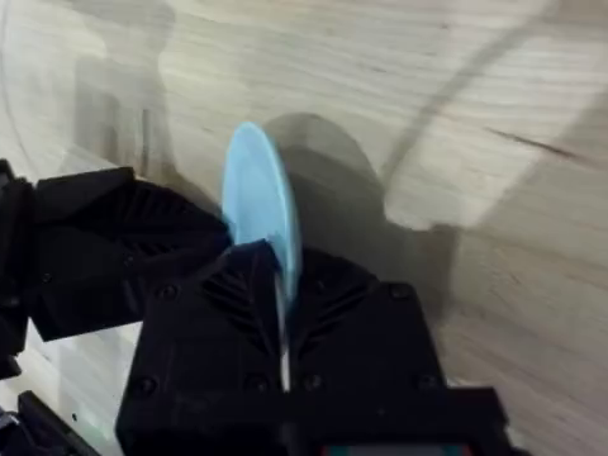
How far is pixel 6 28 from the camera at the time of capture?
1.121 ft

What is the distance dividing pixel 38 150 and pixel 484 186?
1.091 ft

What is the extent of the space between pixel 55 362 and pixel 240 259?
0.357 metres

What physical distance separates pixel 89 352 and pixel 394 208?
1.019 feet

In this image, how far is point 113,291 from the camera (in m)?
0.212

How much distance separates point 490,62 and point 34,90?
0.323 m

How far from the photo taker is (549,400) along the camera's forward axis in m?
0.207

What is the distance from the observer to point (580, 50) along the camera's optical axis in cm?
17.0

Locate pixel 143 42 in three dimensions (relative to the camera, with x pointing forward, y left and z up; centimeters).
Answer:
(27.5, 9.7, 11.3)

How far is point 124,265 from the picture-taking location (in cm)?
21.1

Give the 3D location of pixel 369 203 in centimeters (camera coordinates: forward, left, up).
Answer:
(22.6, -3.1, 1.2)

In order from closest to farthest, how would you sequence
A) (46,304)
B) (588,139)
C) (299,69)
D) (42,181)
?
(588,139), (46,304), (299,69), (42,181)

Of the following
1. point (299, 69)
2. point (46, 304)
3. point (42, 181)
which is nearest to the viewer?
point (46, 304)

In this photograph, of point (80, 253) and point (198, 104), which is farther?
point (198, 104)

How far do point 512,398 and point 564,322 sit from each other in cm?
4.5

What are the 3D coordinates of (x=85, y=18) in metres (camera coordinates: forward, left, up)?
(0.295, 0.144, 0.138)

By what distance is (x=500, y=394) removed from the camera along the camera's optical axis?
0.218m

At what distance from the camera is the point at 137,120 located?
29.4 centimetres

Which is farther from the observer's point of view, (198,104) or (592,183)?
(198,104)

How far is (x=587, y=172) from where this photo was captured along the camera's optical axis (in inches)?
7.04

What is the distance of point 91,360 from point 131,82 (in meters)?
0.245

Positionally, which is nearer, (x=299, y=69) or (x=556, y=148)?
(x=556, y=148)

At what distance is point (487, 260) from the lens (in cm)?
20.5
